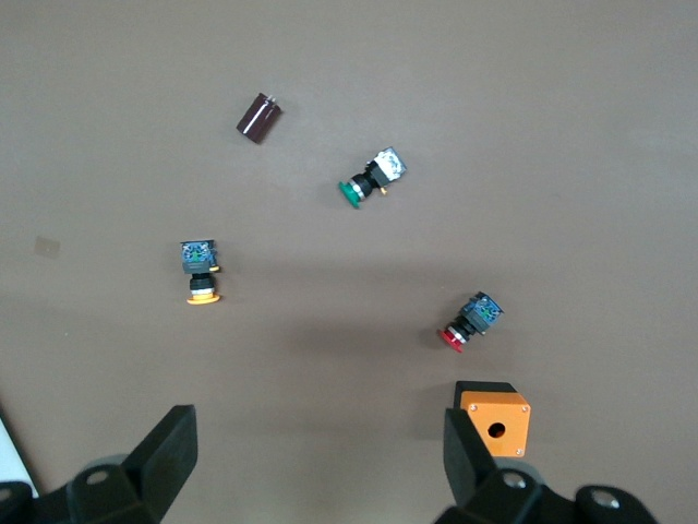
Next: the surface at <239, 133> or the surface at <606, 469>, which is closer to the camera? Answer in a sentence. Pretty sure it's the surface at <239, 133>.
How far is the surface at <661, 209> from where the picture was taken? (in metres) Tell me briefly. 0.536 meters, roughly.
If I'm looking through this camera, how far away is the surface at <348, 457>? (in metres) Tell me briefly. Roughly 0.591 meters from the viewpoint.
What's the distance from my viewpoint to the surface at <440, 484>? (in metres) Answer in a sentence. I'd say 0.599 meters.
